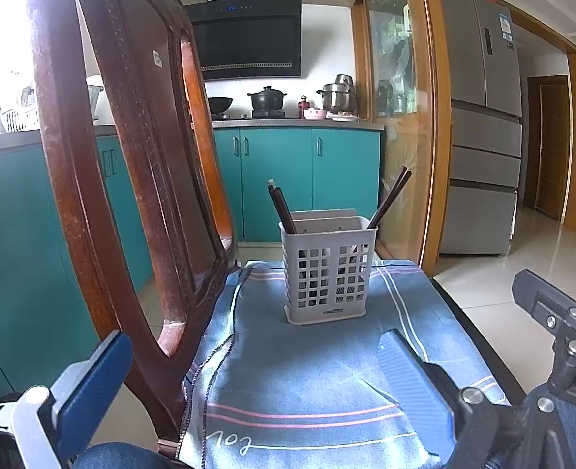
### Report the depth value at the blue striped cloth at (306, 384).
35.5 centimetres.

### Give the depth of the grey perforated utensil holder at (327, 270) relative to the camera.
45.8 centimetres.

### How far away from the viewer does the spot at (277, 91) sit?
186.2 centimetres.

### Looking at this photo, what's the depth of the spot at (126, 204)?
117.2 centimetres.

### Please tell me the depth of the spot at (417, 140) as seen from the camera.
130.8 centimetres.

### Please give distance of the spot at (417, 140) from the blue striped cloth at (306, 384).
129.3 centimetres.

